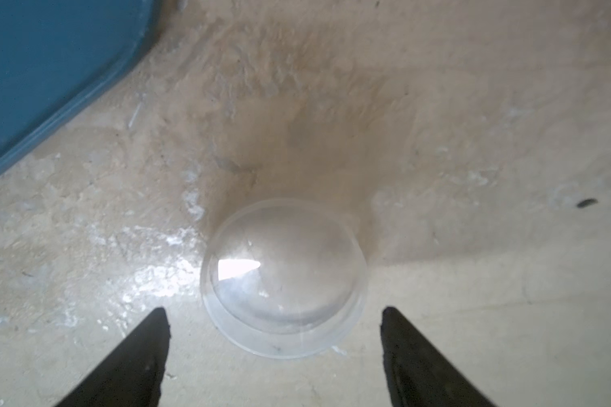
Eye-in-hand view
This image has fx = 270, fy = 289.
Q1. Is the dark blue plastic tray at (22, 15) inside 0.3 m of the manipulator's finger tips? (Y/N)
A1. Y.

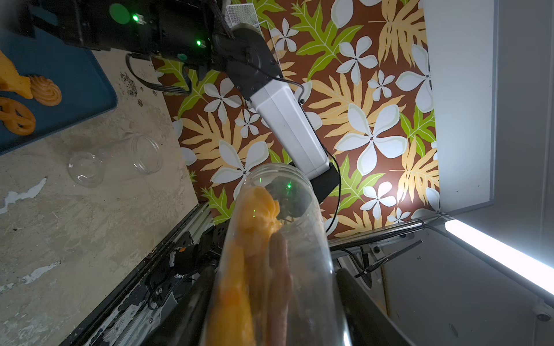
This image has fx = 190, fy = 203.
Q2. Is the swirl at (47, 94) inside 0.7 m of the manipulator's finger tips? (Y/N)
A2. Y.

